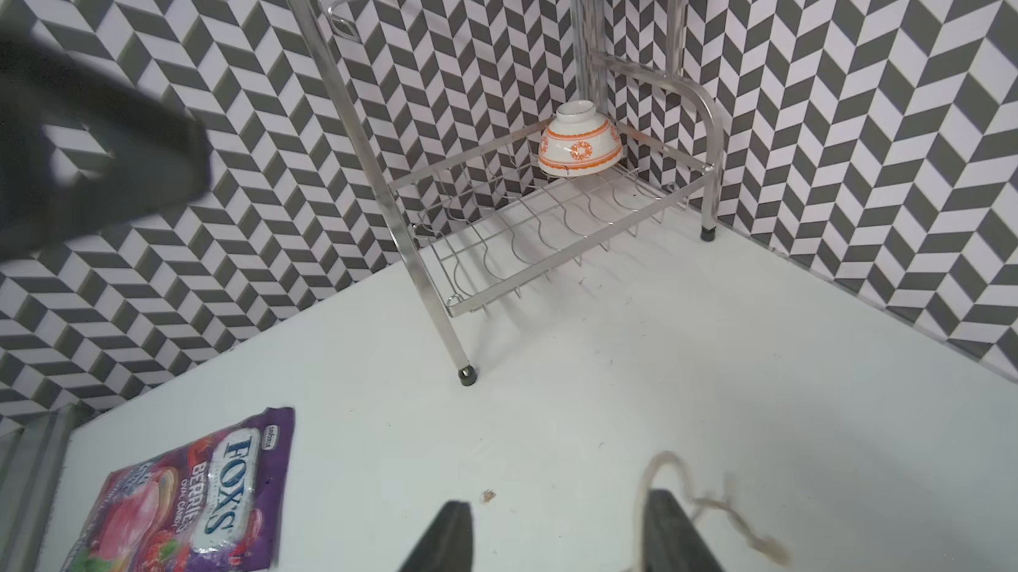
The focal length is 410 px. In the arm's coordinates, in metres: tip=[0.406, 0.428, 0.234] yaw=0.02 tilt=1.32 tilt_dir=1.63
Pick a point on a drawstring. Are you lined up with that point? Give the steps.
Drawstring: at (747, 530)
Going straight down, the gripper lands: below the image
Error right in the image ≈ 0.118 m
Error up in the image ≈ 0.060 m
Image right, in the arm's axes = (cos(yaw), sin(yaw)) = (cos(0.02), sin(0.02)) = (1.000, 0.020)
Image up, in the arm's axes = (-sin(yaw), cos(yaw)) = (-0.020, 1.000)
Move = error right × image right + error up × image up = 0.118 × (1.000, 0.020) + 0.060 × (-0.020, 1.000) = (0.117, 0.062) m
Goal = tip + move = (0.406, 0.428) + (0.117, 0.062) = (0.523, 0.490) m
Distance to move = √(0.117² + 0.062²) = 0.132 m
Lined up (within 0.02 m)? 0.132 ≥ 0.02, so no
